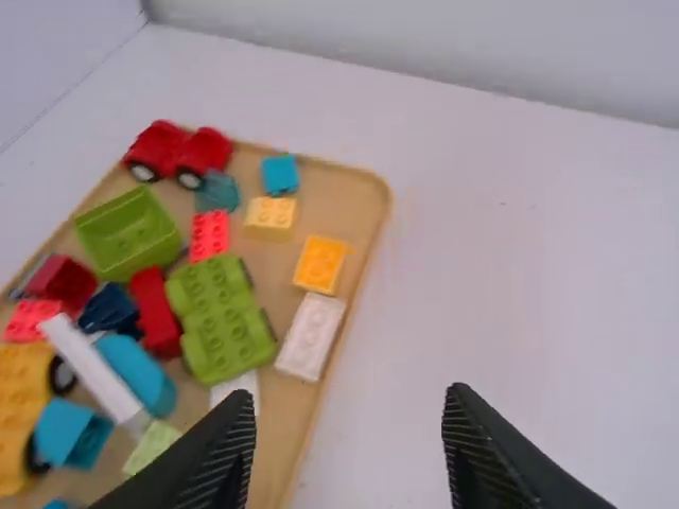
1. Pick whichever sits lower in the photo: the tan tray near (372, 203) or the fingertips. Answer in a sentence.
In the photo, the fingertips appear lower than the tan tray near (372, 203).
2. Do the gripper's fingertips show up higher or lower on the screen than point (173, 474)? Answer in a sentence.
The gripper's fingertips are higher in the picture.
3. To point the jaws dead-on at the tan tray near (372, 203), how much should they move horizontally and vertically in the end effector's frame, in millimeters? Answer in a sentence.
The sideways and vertical offset from the gripper's axis to the tan tray near (372, 203) is 22 mm right and 52 mm down.
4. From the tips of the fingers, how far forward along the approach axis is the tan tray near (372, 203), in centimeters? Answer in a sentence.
The fingertips would draw level with the tan tray near (372, 203) after a forward move of 30.1 cm.
